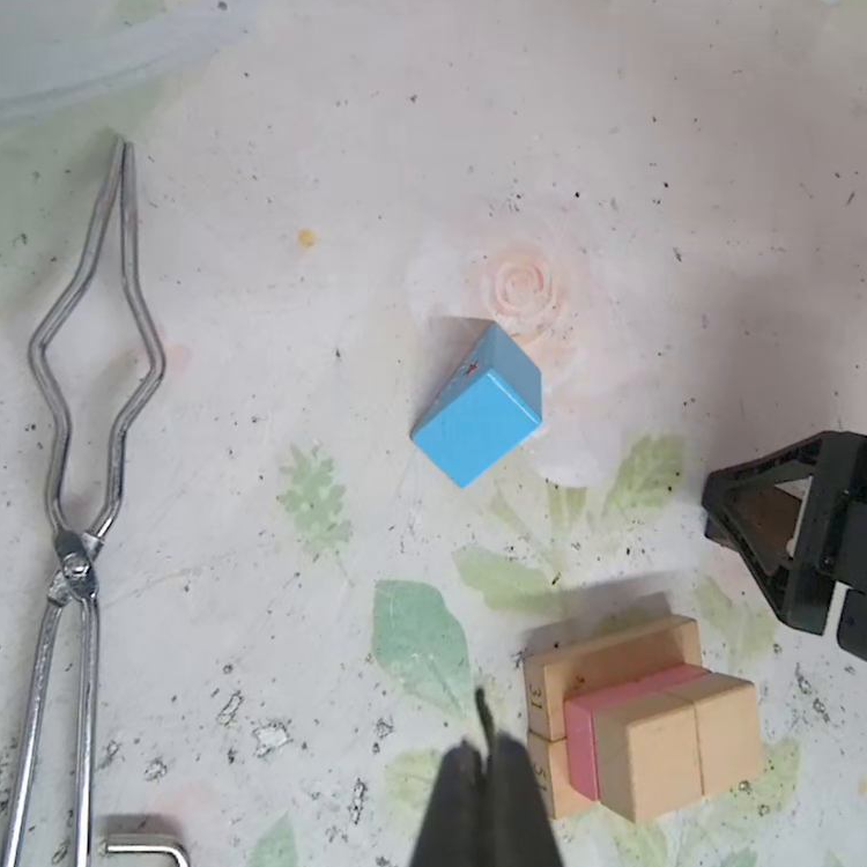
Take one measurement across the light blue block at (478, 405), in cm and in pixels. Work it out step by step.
True size: about 3.2 cm
Edges: (450, 379), (519, 443)
Size in pixels = sqrt((519 - 450)^2 + (443 - 379)^2) = 94 px
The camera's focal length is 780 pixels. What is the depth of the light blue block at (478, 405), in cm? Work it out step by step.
Distance = focal length * true size / size in pixels = 780 * 3.2 / 94 = 26.6 cm
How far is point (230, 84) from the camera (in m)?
0.263
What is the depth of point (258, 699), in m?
0.243
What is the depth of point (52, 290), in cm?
23.0
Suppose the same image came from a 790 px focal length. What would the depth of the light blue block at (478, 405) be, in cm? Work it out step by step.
Distance = focal length * true size / size in pixels = 790 * 3.2 / 94 = 26.9 cm
